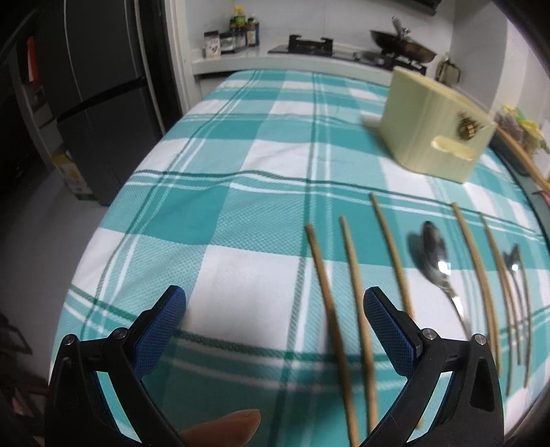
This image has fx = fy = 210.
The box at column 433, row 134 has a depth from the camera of one hundred ninety-three millimetres.
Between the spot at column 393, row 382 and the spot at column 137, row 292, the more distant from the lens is the spot at column 137, row 292.
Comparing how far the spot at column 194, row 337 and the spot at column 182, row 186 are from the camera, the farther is the spot at column 182, row 186.
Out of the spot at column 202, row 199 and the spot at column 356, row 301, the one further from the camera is the spot at column 202, row 199.
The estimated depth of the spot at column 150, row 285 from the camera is one hundred fifty-two millimetres.
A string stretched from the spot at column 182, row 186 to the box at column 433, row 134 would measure three hundred eighteen millimetres.
